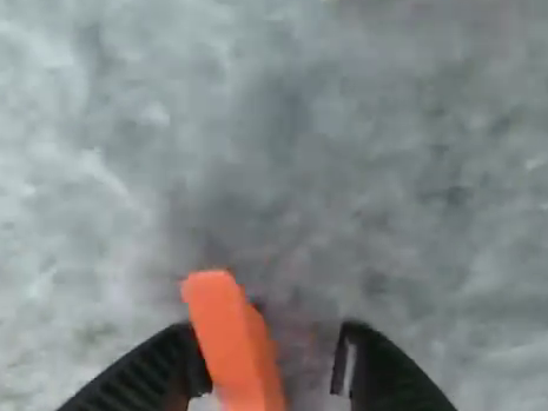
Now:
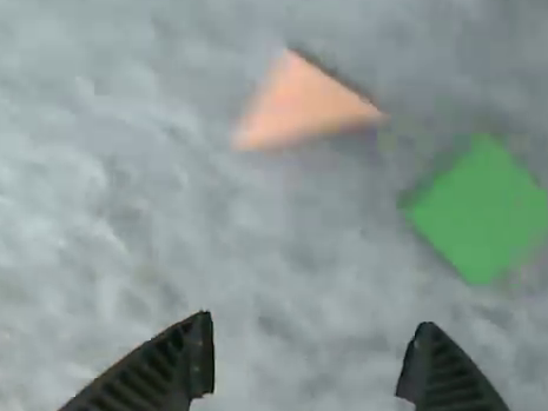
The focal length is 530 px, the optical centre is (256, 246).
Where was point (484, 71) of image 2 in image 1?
out of view
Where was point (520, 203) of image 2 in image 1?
out of view
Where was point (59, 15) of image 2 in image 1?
out of view
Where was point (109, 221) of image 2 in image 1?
[73, 152]
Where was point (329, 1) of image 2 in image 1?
out of view
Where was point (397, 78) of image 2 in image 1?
out of view
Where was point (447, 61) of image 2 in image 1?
out of view
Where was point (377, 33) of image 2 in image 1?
out of view
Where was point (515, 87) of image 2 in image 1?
out of view
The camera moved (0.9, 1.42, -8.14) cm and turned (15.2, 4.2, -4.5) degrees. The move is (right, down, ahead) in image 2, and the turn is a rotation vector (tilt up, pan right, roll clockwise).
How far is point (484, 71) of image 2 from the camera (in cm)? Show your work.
Match in image 1: out of view, so can't triangulate
Depth by eye ≈ 17.2 cm
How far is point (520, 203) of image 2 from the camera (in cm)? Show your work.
Match in image 1: out of view, so can't triangulate
Depth by eye ≈ 17.2 cm
